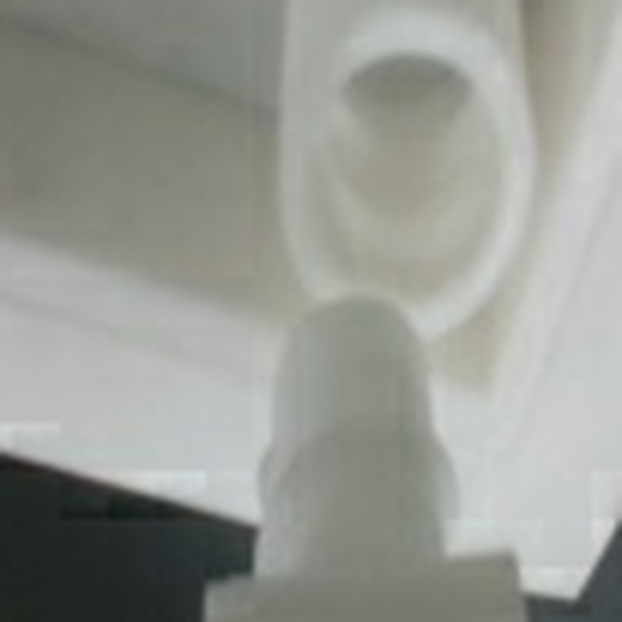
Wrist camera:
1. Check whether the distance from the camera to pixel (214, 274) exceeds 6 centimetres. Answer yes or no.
yes
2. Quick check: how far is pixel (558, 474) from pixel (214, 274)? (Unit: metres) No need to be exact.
0.06 metres
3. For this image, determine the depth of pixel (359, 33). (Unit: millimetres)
111 millimetres
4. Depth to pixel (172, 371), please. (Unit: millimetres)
137 millimetres
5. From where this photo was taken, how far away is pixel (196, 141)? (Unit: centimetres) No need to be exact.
14 centimetres
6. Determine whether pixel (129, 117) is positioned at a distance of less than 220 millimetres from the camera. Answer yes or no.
yes
